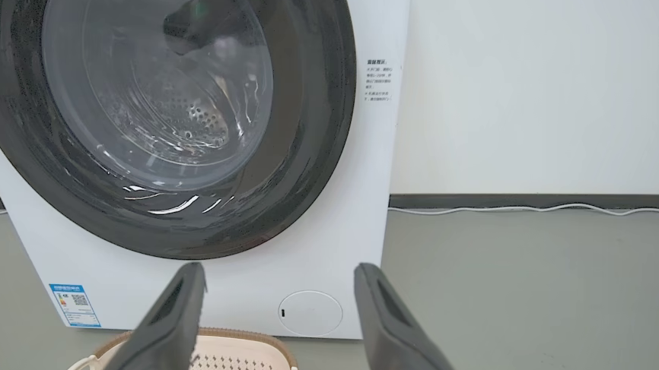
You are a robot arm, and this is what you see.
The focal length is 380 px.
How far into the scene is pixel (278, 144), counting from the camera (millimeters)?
533
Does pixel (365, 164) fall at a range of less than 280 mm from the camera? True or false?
False.
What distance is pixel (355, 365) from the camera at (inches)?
27.1
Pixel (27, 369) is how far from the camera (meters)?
0.635
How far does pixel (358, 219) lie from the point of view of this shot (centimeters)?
62.2
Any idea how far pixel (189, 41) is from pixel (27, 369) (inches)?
28.2
